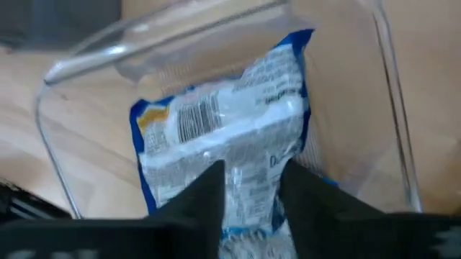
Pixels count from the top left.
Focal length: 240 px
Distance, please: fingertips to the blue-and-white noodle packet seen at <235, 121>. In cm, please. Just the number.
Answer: 2.4
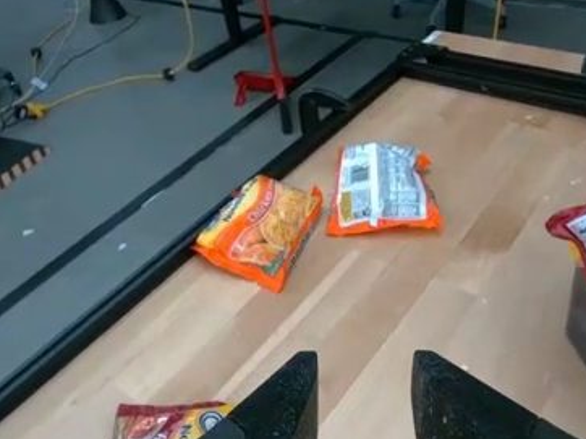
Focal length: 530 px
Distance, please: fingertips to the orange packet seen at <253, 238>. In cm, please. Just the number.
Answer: 44.8
